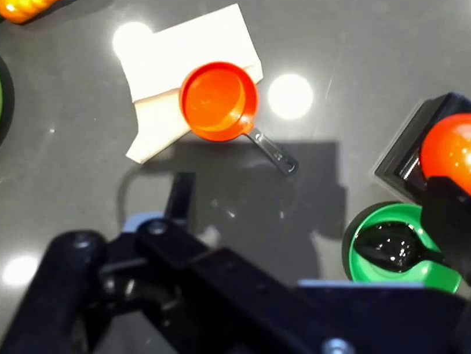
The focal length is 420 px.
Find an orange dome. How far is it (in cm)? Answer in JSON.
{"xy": [467, 150], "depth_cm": 42.0}
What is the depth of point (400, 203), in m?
0.526
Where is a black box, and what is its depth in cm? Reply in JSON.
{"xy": [404, 163], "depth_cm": 47.1}
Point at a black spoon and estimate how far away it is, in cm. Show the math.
Position in the image: (386, 246)
Edge pixels: (396, 221), (402, 272)
Apparent span = sqrt((402 - 396)**2 + (272 - 221)**2) = 51 px
Physical span ~ 5.7 cm
Depth = focal length * physical span / apparent span = 420 * 5.7 / 51 = 46.9 cm
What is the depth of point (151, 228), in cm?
11.4
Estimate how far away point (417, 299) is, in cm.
9.2
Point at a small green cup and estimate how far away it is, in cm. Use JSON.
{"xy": [426, 274], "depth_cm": 50.6}
